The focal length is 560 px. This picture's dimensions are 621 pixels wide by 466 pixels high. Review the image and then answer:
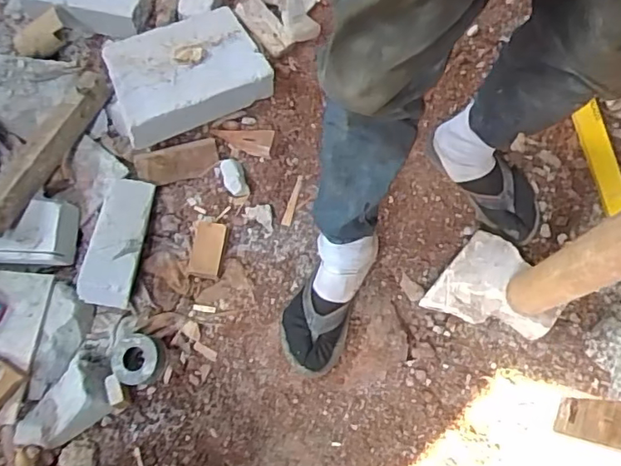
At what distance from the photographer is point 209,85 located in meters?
1.026

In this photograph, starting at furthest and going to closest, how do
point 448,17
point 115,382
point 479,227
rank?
point 479,227 → point 115,382 → point 448,17

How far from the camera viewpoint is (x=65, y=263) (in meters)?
0.973

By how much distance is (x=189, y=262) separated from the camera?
0.998 metres

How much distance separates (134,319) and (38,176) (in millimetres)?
287

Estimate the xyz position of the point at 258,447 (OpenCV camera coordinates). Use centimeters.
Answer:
(-8.5, 35.1, 91.6)

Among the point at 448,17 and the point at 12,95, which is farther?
the point at 12,95

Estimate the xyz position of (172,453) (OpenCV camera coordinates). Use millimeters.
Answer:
(-224, 359, 916)

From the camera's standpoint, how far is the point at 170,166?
1033mm

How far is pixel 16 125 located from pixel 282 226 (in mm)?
508

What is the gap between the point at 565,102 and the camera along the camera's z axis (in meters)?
0.721

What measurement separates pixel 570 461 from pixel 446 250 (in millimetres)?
410

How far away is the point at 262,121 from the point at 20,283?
0.506 meters

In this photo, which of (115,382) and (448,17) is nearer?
(448,17)

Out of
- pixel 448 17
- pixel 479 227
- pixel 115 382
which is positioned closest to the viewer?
pixel 448 17

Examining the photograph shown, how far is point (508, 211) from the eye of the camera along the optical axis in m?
0.985

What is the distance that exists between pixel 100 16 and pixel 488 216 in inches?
32.32

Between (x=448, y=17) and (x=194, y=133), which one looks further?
(x=194, y=133)

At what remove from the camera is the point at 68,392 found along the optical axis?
2.927 ft

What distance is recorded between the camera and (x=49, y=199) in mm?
969

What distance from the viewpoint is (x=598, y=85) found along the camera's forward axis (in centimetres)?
61.6

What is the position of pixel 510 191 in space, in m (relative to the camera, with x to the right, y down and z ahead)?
(0.363, -0.075, 0.991)

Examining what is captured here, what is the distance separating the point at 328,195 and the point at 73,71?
59.8cm
